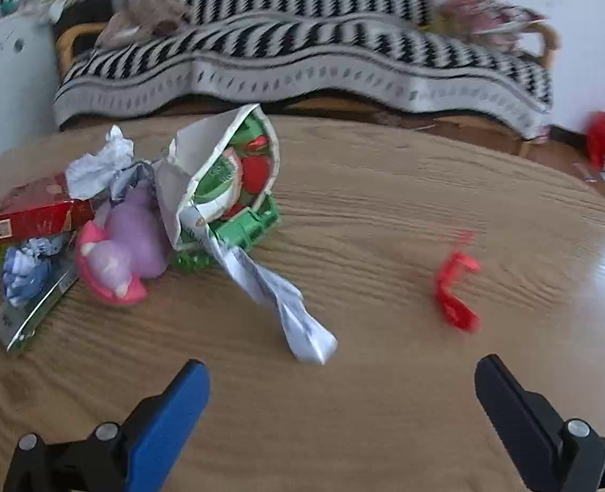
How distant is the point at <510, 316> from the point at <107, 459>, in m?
about 0.22m

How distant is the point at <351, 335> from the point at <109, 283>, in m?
about 0.15m

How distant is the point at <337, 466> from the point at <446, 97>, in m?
about 0.92m

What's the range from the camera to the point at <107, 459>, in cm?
about 5cm

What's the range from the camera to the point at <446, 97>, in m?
about 0.78m

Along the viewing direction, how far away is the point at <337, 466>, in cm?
about 13cm

